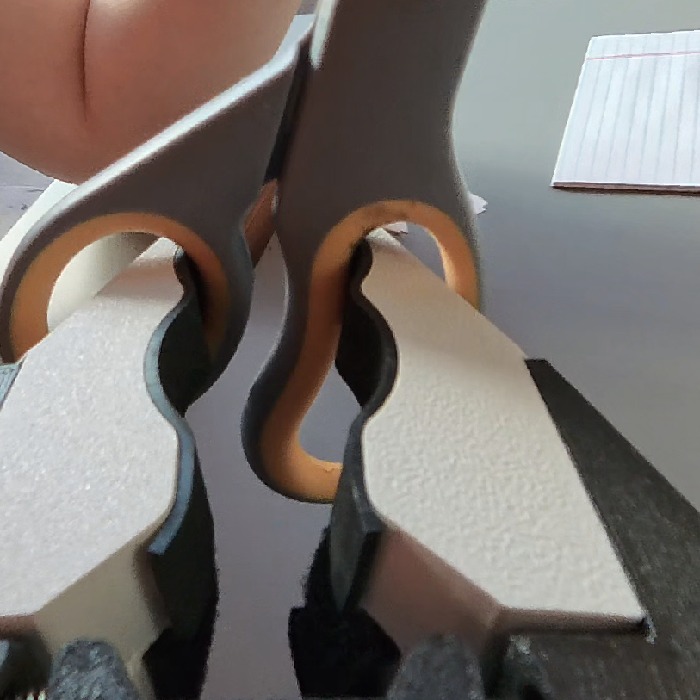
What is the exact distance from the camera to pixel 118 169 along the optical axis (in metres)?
0.104

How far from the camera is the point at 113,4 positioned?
301 millimetres

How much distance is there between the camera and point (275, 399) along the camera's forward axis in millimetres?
125

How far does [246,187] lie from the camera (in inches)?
4.26

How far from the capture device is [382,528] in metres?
0.074

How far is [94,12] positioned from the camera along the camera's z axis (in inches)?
12.23
